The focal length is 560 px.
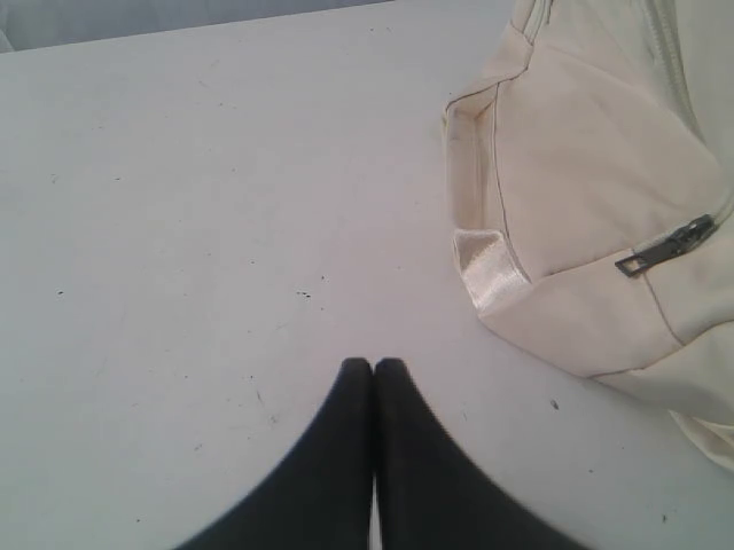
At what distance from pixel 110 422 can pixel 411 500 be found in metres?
0.253

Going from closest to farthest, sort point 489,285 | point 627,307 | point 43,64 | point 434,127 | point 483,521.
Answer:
point 483,521 < point 627,307 < point 489,285 < point 434,127 < point 43,64

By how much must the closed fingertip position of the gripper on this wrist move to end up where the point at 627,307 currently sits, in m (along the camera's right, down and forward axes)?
(0.104, -0.008, 0.110)

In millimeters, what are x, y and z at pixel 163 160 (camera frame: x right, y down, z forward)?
(-159, -70, 447)

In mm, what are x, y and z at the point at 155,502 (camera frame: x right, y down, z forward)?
(-91, 109, 246)

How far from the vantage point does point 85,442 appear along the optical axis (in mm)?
271

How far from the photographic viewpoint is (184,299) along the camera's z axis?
335 millimetres

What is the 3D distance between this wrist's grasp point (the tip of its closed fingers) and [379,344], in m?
0.178

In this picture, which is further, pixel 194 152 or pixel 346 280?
pixel 194 152

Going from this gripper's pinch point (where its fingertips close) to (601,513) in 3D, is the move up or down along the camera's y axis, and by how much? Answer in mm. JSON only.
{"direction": "down", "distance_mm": 73}

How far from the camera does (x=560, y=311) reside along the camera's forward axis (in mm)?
251

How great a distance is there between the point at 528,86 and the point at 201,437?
0.265 metres

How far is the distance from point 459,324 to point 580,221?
82 mm

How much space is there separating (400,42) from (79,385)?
437mm

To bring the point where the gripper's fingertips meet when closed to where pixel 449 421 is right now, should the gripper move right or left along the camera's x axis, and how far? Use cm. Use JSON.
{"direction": "right", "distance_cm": 3.7}

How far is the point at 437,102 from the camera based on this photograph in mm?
475

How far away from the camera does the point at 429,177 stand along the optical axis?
400 millimetres

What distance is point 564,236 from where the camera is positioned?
0.873 feet

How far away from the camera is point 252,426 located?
26.9 centimetres

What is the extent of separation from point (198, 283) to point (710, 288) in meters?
0.264

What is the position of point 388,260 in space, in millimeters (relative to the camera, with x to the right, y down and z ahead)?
(14, 7, 343)

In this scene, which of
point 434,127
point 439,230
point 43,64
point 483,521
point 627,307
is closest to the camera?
point 483,521

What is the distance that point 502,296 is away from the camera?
0.279 metres

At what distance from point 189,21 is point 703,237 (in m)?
0.708

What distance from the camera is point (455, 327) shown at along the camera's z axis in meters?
0.301

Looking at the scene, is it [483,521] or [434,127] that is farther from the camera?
[434,127]

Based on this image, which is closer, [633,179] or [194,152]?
[633,179]
